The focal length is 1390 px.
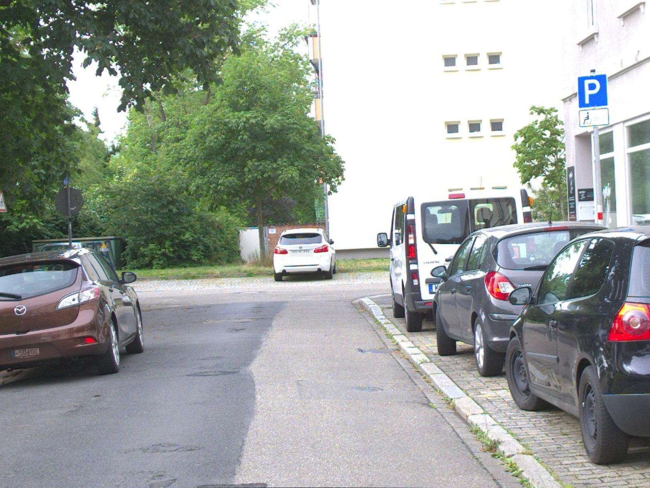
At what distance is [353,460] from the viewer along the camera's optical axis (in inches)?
367

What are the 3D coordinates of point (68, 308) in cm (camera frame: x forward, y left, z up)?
(1491, 276, -69)

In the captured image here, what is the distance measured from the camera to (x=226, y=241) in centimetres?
5629

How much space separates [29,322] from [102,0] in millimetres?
10269

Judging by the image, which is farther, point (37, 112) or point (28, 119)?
point (37, 112)

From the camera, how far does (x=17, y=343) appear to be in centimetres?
1477

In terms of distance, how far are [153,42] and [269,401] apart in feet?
47.5

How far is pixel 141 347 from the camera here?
710 inches

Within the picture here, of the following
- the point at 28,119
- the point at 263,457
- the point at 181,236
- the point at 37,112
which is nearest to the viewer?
the point at 263,457

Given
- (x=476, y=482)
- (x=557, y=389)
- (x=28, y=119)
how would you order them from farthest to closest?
(x=28, y=119) → (x=557, y=389) → (x=476, y=482)

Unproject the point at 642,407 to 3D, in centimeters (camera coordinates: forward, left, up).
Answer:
(820, -186, -95)

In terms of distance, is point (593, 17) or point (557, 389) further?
point (593, 17)

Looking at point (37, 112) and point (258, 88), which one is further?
point (258, 88)

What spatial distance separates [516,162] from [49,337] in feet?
145

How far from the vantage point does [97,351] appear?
1496cm

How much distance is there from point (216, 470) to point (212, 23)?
18.8 m

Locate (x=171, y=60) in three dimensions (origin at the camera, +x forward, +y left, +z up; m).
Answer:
(25.54, 2.82, 3.35)

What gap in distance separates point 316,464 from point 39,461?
6.59 ft

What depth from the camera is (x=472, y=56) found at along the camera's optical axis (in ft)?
189

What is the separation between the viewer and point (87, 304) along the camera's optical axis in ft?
49.1

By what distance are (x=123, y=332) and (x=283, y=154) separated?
3315 cm

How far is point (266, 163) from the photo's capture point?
46215 mm

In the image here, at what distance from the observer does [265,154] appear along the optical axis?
47.0 m
